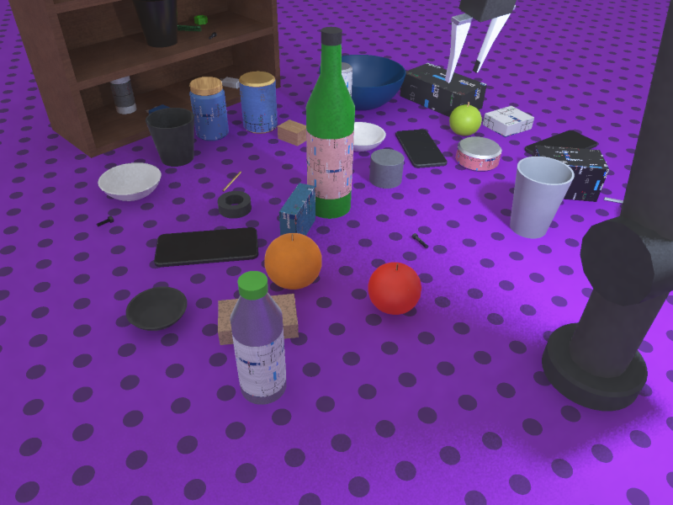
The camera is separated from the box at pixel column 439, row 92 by 123.5 cm.
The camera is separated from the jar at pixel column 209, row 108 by 108.6 cm.
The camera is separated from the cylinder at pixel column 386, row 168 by 98.3 cm.
